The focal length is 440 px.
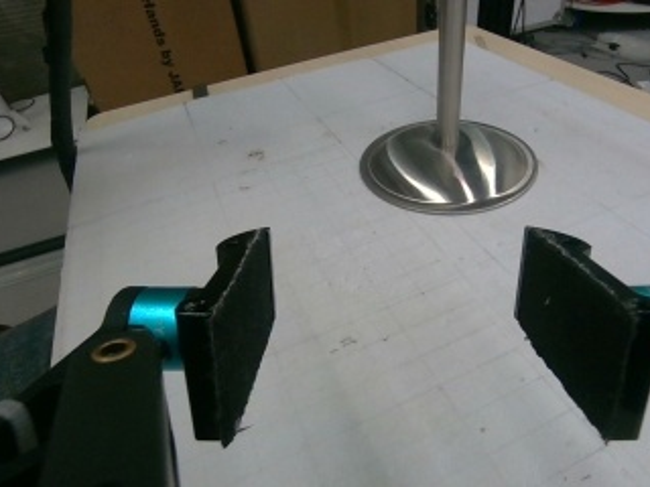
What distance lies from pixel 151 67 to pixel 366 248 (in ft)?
5.599

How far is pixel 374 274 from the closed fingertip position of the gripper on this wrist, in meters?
0.175

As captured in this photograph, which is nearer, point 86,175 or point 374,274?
point 374,274

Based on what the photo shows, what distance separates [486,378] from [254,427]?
0.118 meters

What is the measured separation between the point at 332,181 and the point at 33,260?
5.246ft

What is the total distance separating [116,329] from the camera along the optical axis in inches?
2.84

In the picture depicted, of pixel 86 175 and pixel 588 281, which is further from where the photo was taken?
pixel 86 175

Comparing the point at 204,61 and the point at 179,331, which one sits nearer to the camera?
the point at 179,331

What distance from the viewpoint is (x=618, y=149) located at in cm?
35.7

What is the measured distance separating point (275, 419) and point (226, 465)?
30 mm

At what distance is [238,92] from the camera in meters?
0.556

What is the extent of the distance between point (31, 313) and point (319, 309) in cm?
144.5

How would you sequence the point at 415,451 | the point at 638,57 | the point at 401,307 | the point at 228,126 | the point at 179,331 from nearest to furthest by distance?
the point at 179,331 < the point at 415,451 < the point at 401,307 < the point at 228,126 < the point at 638,57

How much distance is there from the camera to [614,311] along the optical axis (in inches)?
2.71

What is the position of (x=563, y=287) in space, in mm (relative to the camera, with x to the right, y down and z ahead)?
(47, 9, 84)

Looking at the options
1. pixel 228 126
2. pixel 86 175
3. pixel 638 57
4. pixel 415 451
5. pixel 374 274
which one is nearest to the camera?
pixel 415 451

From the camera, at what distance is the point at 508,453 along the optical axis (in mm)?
190

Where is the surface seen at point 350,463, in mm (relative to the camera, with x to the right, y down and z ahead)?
(12, 99, 198)

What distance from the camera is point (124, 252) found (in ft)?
1.111

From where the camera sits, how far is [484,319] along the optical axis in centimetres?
24.6

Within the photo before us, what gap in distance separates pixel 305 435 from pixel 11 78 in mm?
2994

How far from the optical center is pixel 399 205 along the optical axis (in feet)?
1.098

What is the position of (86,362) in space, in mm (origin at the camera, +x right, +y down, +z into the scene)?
(-33, 17, 63)

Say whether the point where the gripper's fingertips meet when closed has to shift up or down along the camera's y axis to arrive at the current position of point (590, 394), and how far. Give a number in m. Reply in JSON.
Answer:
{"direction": "down", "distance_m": 0.021}

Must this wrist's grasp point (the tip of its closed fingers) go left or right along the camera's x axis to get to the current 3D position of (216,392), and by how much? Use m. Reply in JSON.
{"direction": "left", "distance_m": 0.033}

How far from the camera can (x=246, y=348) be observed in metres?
0.086

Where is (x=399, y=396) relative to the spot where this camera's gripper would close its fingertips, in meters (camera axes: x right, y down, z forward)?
(0.022, 0.070, 0.107)
